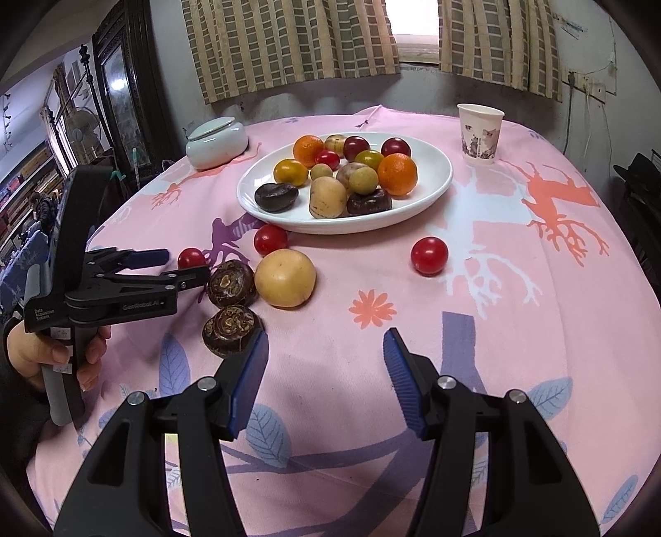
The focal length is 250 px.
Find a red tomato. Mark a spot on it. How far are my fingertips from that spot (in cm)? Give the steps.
Where the fingertips would meet: pixel (329, 339), depth ~ 12.9 cm
Red tomato: pixel (430, 250), depth ~ 17.9 cm
Ahead = object depth - fingertip depth = 17.9 - 12.9 = 5.0 cm
Right of the fingertips ~ 7.6 cm
Down from the fingertips ~ -5.0 cm
Straight-line distance = sqrt(ahead**2 + right**2 + down**2) = sqrt(5.0**2 + 7.6**2 + (-5.0)**2) = 10.4 cm
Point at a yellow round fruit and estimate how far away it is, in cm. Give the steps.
Location: (288, 170)
Edge pixels: (273, 168), (308, 175)
Span in the image = sqrt((308 - 273)**2 + (175 - 168)**2) = 36 px
Physical span ~ 4.3 cm
Distance = focal length * physical span / span in the image = 250 * 4.3 / 36 = 29.9 cm
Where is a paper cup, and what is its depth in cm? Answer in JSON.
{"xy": [480, 122], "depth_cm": 25.3}
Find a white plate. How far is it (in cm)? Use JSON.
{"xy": [434, 166], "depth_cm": 27.1}
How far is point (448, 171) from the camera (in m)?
0.23
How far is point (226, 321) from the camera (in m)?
0.17
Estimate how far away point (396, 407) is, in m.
0.13
